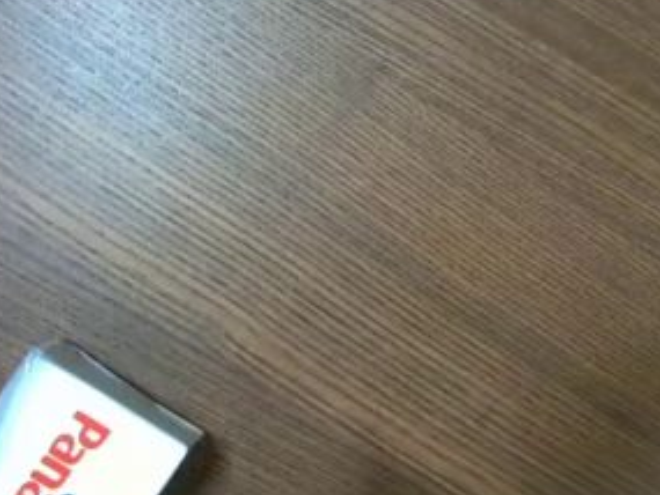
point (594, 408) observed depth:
23.1 centimetres.
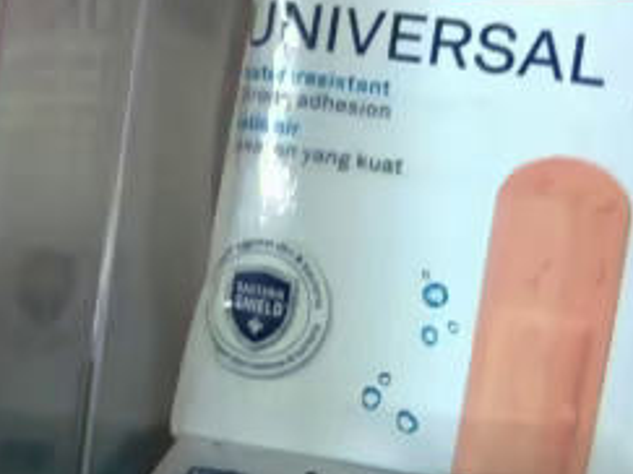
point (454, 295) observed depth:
12.8 centimetres.
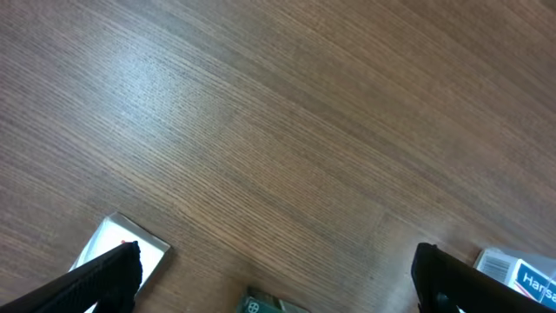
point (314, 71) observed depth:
25.6 centimetres.
